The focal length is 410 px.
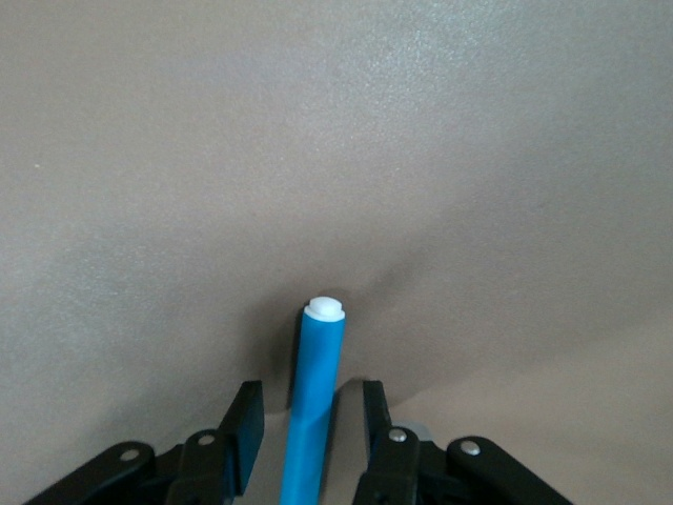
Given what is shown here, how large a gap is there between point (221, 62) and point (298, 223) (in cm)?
6.3

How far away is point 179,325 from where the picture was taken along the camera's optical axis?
159mm

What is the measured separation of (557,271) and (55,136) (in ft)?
0.65

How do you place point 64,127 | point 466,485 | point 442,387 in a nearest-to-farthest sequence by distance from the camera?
1. point 466,485
2. point 64,127
3. point 442,387

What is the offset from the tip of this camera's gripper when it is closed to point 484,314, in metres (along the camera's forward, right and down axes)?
(0.001, 0.070, -0.035)

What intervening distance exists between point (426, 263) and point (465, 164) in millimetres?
40

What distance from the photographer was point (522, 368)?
170mm

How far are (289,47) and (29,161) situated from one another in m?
0.10

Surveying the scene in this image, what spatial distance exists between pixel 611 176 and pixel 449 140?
67mm

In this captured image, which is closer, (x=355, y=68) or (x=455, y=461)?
(x=455, y=461)

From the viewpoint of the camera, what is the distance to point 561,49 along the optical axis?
0.489 ft

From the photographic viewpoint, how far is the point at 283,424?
167 millimetres

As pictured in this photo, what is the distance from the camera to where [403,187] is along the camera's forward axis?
0.506 feet

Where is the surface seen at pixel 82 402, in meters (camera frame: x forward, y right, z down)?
(0.162, -0.103, 0.060)

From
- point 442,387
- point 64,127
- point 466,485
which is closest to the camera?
point 466,485

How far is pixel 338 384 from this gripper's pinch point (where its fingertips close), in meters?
0.01

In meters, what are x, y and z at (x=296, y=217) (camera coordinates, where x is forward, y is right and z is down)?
(0.154, -0.016, -0.014)

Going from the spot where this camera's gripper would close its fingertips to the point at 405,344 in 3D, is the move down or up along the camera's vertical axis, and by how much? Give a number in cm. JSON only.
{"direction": "up", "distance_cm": 2.3}

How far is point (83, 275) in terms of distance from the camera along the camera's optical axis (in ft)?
0.50

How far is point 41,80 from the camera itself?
141mm

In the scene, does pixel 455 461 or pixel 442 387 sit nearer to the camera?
pixel 455 461

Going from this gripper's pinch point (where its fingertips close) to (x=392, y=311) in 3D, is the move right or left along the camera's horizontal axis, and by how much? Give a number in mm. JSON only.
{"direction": "right", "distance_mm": 32}

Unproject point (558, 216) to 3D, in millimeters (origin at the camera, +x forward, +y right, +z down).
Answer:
(159, 87, -15)

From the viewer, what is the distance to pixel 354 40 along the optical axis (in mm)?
145

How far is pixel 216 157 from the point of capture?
0.15m

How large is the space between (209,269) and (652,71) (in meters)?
0.18
